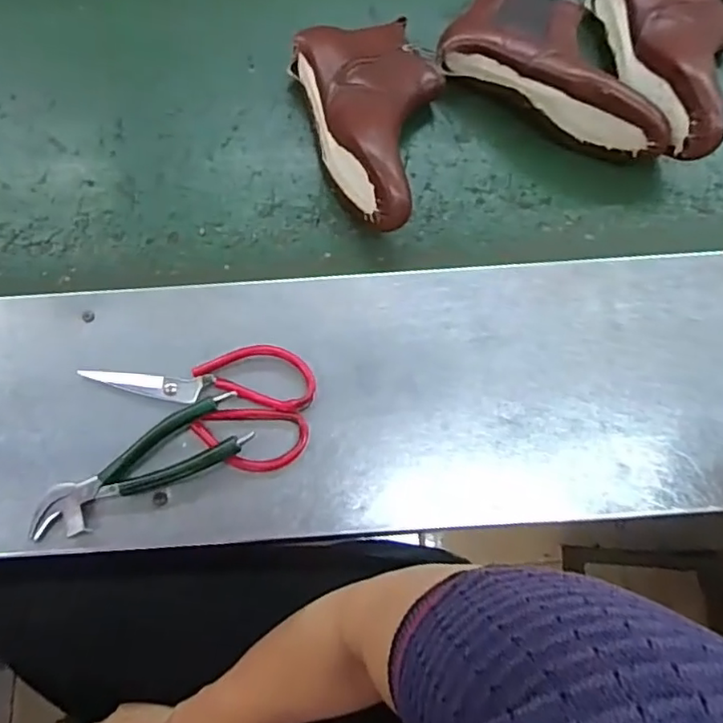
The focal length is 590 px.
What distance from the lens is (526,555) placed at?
1.265m

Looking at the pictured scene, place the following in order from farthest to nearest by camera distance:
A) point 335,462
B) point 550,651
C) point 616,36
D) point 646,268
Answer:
point 616,36
point 646,268
point 335,462
point 550,651

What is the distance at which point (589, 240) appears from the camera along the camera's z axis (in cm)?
61.9

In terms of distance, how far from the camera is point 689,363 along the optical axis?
1.861 ft

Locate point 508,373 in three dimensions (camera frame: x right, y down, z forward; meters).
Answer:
(0.127, 0.009, 0.548)

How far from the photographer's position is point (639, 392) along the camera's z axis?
558mm

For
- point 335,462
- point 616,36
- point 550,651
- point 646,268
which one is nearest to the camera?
point 550,651

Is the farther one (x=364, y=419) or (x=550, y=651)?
(x=364, y=419)

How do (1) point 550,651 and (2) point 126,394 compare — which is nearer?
(1) point 550,651

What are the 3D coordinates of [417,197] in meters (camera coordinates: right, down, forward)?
(0.057, -0.175, 0.630)

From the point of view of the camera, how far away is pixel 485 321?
1.828ft

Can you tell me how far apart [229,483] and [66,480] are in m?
0.143

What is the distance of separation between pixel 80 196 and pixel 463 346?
0.421 metres

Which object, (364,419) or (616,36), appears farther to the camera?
(616,36)

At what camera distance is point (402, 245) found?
601mm

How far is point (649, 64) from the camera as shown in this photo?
63.5 centimetres

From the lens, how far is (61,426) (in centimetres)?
50.6

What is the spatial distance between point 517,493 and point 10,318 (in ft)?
1.575

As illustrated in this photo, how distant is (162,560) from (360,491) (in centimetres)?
24.4

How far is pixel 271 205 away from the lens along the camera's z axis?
0.608 metres

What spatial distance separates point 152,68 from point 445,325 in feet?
1.483

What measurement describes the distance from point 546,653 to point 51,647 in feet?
1.710

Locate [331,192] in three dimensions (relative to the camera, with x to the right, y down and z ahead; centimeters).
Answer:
(-3.4, -18.1, 62.1)
